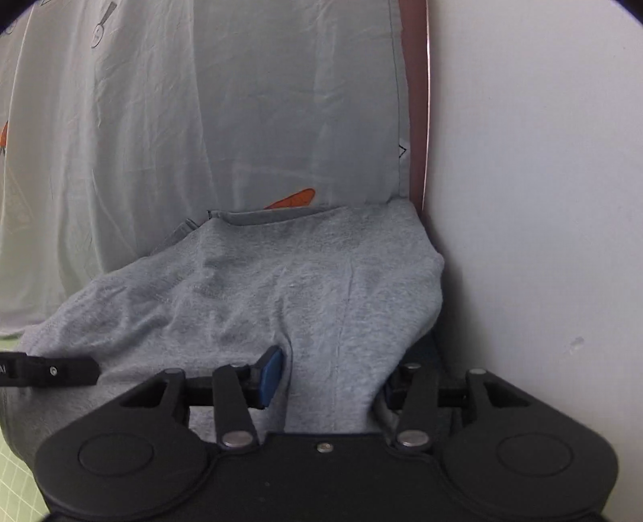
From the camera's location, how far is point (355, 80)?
6.89 inches

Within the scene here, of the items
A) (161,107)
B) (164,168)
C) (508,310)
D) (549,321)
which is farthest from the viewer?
(164,168)

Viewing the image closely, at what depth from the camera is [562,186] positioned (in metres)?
0.081

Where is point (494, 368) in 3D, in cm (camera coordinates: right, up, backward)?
(9.2, -4.9, -14.3)

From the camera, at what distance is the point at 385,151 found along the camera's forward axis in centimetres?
21.2

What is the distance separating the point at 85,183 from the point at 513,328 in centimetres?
39.3

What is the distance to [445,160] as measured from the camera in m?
0.188

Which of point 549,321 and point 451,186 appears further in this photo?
point 451,186

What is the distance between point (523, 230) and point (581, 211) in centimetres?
4.0

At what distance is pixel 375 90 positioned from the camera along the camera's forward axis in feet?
0.590

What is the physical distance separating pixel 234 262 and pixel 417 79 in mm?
193

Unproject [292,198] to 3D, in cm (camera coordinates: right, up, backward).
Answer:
(-2.9, 6.6, -23.9)

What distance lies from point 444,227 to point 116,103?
0.297 m

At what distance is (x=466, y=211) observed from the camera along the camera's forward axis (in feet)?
0.557

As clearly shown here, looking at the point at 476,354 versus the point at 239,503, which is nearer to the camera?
the point at 239,503

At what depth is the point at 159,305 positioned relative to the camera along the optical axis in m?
0.192

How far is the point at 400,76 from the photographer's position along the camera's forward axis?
0.173 m

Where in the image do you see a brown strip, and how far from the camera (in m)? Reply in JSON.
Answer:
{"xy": [418, 100], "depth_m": 0.188}
